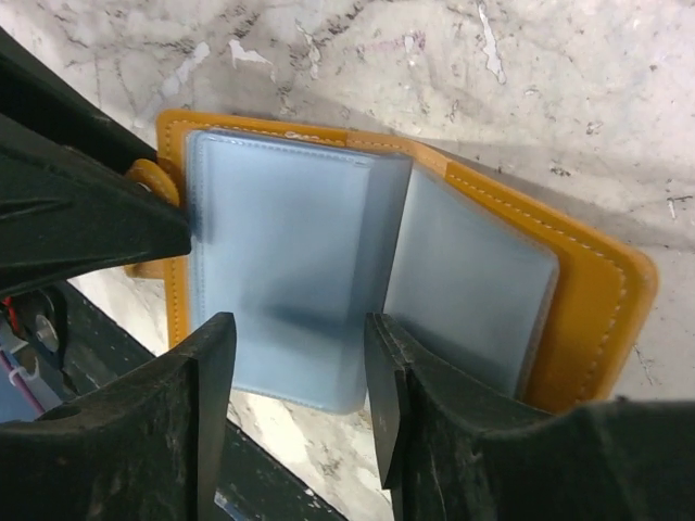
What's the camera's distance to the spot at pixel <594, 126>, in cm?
Approximately 11.4 cm.
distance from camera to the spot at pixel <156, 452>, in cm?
Approximately 7.2 cm.
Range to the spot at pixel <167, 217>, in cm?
Approximately 13.6 cm.
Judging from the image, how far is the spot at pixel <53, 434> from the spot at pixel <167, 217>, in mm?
Approximately 99 mm.
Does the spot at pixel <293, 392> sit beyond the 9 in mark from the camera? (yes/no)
No.
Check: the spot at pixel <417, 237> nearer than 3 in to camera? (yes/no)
No.
